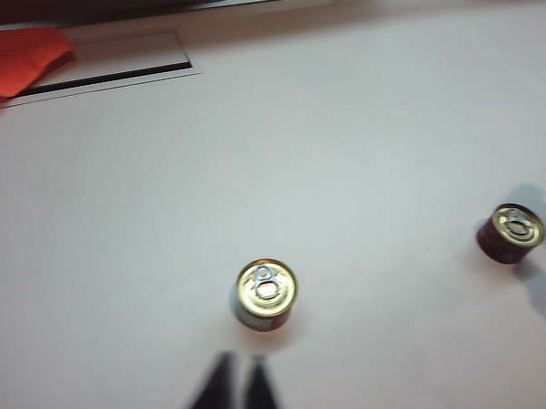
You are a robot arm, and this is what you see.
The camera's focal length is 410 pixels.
Report the depth value at the surface at (517, 76). Answer: Maybe 65.7 centimeters.
how much farther is the surface at (236, 52) compared to the surface at (47, 266) Answer: The gap is 23.0 centimeters.
How distant is the surface at (202, 318) from the surface at (517, 76)? Answer: Somewhere around 61.7 centimeters.
For this image, determine the depth of the surface at (154, 355). Answer: The surface at (154, 355) sits about 35.6 centimeters away.
The surface at (202, 318) is how far from the camera? Answer: 37.8 centimeters, roughly.
Give me the depth of the surface at (151, 124). Answer: About 52.0 centimeters.
How far away from the viewer does the surface at (42, 134) sit? Answer: Roughly 49.4 centimeters.
How far does the surface at (42, 134) sit from the surface at (151, 124)? Answer: Somewhere around 12.2 centimeters.
